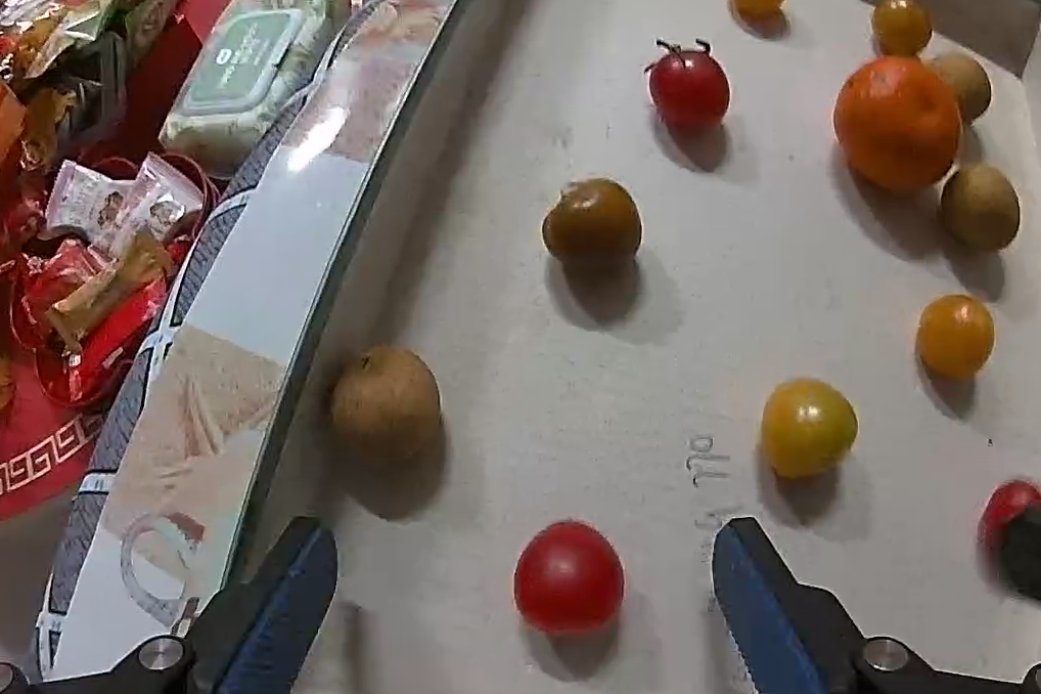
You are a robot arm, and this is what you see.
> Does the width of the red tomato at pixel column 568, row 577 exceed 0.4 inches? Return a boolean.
True
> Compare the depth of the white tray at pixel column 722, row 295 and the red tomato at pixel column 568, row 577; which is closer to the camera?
The red tomato.
